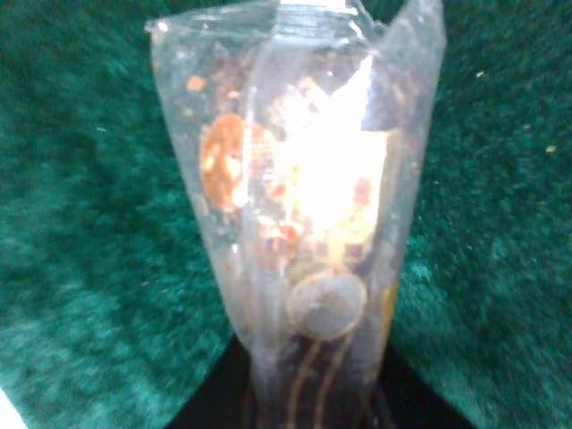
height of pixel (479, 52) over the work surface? Approx. 0.000 m
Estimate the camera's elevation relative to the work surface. Approx. 0.157 m
